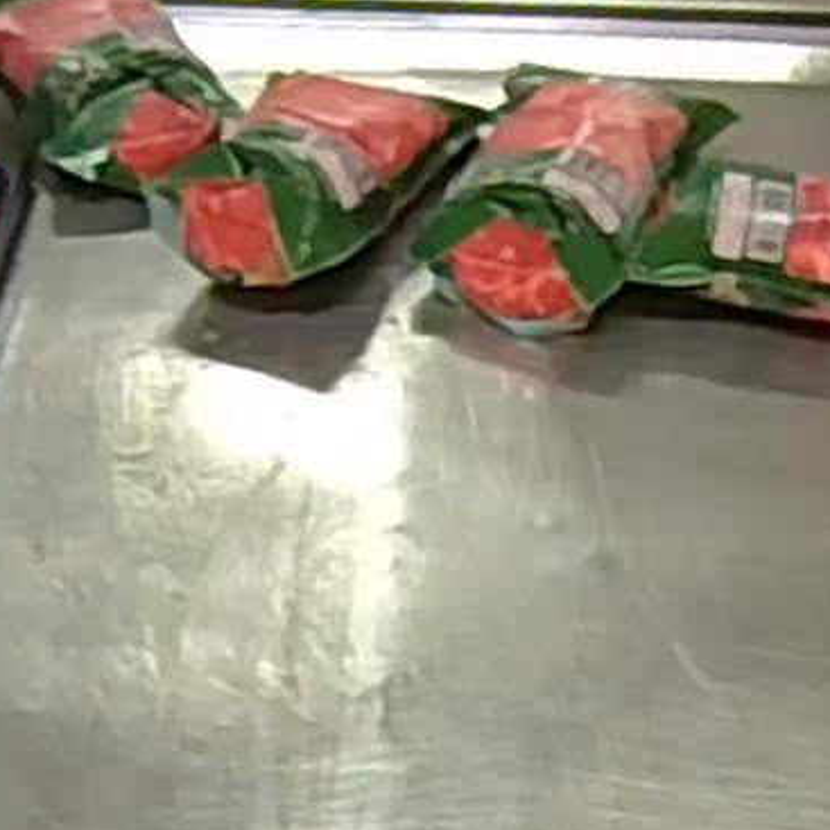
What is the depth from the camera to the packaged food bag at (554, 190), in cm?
105.6
